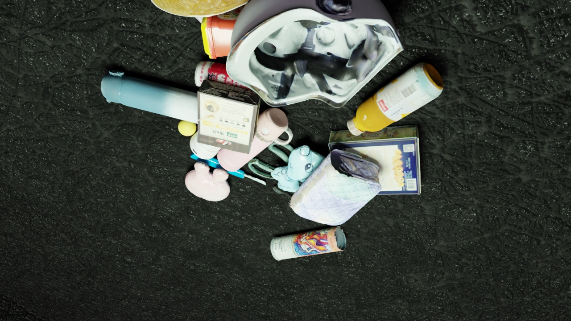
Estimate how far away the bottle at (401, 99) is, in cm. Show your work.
Edges: (348, 129), (439, 73)
True size across the line of sight ≈ 19.8 cm
Apparent size = sqrt((439 - 348)^2 + (129 - 73)^2) = 107 px
Focal length ≈ 410 px
Depth = focal length * true size / apparent size = 410 * 19.8 / 107 = 75.9 cm
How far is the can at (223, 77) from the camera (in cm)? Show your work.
Edges: (196, 85), (248, 88)
True size across the line of sight ≈ 10.2 cm
Apparent size = sqrt((248 - 196)^2 + (88 - 85)^2) = 52 px
Depth = focal length * true size / apparent size = 410 * 10.2 / 52 = 80.4 cm
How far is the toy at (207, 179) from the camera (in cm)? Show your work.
Edges: (186, 175), (230, 190)
True size across the line of sight ≈ 12.0 cm
Apparent size = sqrt((230 - 186)^2 + (190 - 175)^2) = 46 px
Depth = focal length * true size / apparent size = 410 * 12.0 / 46 = 107.0 cm
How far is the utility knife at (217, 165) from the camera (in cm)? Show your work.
Edges: (191, 153), (266, 183)
True size across the line of sight ≈ 20.2 cm
Apparent size = sqrt((266 - 191)^2 + (183 - 153)^2) = 81 px
Depth = focal length * true size / apparent size = 410 * 20.2 / 81 = 102.2 cm
